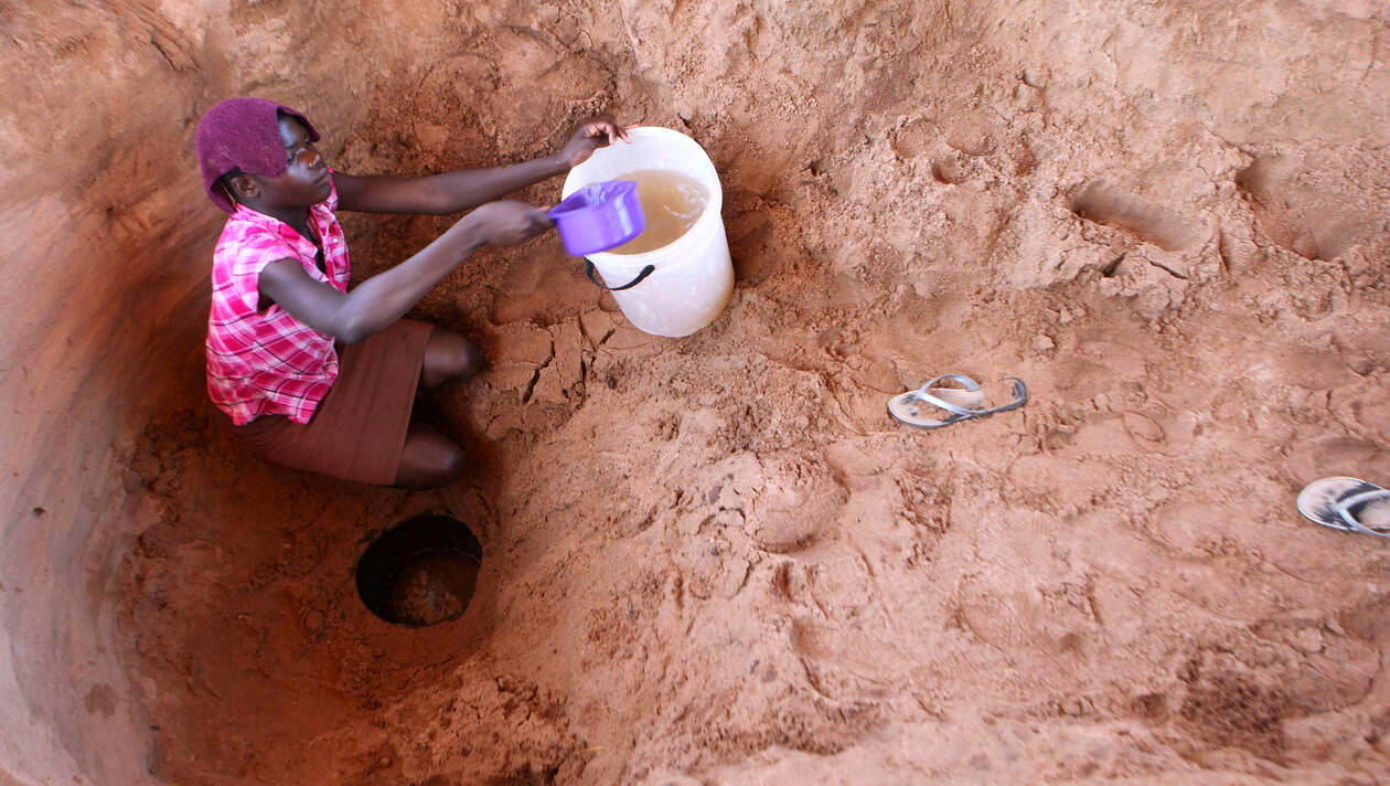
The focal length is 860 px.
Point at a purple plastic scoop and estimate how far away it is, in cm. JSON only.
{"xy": [599, 218], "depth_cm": 136.6}
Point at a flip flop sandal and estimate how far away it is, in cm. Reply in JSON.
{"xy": [950, 402], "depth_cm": 150.8}
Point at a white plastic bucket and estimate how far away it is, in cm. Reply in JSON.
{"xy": [675, 262], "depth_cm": 153.3}
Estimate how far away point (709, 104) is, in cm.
178.3
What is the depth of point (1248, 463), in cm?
133.9
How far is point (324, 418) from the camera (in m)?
1.717
